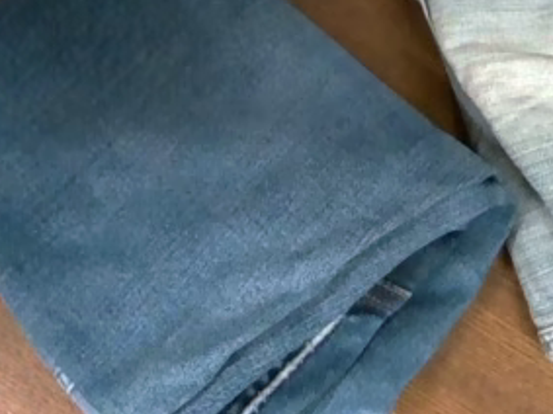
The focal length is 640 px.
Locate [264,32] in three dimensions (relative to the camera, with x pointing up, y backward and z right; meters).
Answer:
(0.075, -0.272, -0.005)

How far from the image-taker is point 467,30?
28.2 cm

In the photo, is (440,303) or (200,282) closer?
(200,282)

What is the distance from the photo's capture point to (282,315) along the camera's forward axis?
0.763 feet

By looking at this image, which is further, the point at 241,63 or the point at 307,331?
the point at 241,63

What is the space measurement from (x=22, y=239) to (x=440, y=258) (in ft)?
0.57

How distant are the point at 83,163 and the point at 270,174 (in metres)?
0.08

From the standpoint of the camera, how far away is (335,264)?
9.22 inches

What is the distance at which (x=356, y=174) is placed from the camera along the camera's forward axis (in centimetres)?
24.3

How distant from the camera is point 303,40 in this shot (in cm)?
27.1

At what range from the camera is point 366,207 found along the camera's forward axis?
0.24 m

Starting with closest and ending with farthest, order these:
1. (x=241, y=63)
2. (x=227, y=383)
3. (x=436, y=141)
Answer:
(x=227, y=383)
(x=436, y=141)
(x=241, y=63)

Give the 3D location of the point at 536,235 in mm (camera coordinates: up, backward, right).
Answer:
(-13, -276, 116)

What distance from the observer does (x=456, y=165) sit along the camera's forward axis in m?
0.24

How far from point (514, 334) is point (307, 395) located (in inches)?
4.17

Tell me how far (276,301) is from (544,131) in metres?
0.13

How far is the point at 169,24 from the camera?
27.6 centimetres

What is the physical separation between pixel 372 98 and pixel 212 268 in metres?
0.09

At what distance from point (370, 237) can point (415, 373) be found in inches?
3.30

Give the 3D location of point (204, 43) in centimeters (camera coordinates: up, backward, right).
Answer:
(7.0, -27.2, -3.1)

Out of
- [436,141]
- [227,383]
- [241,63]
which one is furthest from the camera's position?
[241,63]

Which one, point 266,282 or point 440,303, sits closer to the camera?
point 266,282

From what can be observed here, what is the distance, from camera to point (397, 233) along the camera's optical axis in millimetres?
236
